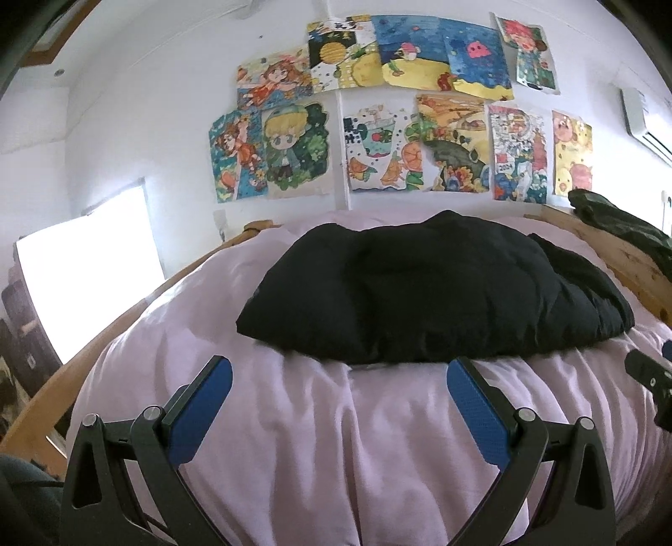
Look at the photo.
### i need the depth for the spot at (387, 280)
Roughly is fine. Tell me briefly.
Estimated at 26 cm.

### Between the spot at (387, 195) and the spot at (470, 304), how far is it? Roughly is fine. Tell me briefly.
Somewhere around 70 cm.

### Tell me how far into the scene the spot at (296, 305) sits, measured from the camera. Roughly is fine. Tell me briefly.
23 cm.

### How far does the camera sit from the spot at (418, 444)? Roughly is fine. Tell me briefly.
The depth is 15 cm.

